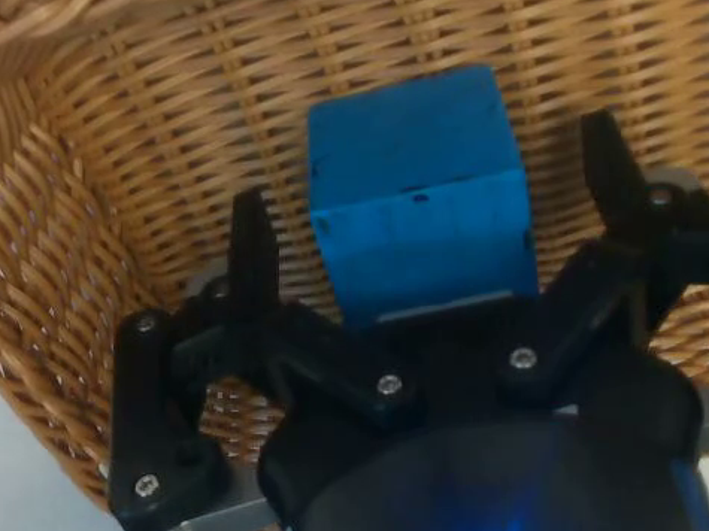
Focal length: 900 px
| larger camera distance the surface at (x=478, y=193) or the basket at pixel (x=58, y=148) | the basket at pixel (x=58, y=148) |
| blue cube pixel | (x=418, y=196) |
